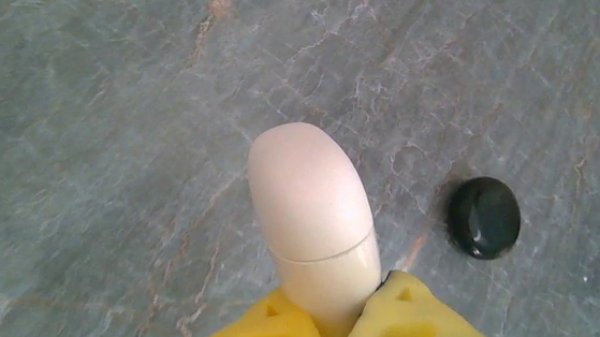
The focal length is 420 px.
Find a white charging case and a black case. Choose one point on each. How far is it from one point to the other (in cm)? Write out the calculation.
White charging case: at (311, 215), depth ≈ 7.1 cm
Black case: at (485, 217), depth ≈ 24.4 cm
Gap across the image ≈ 9.7 cm
Depth gap = 24.4 - 7.1 = 17.3 cm
Distance = sqrt(gap across the image^2 + depth gap^2) = sqrt(9.7^2 + 17.3^2) = 19.8 cm
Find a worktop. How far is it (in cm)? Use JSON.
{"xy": [476, 20], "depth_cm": 28.7}
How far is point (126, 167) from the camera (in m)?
0.181
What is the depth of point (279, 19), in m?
0.221
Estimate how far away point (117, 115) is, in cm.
18.1
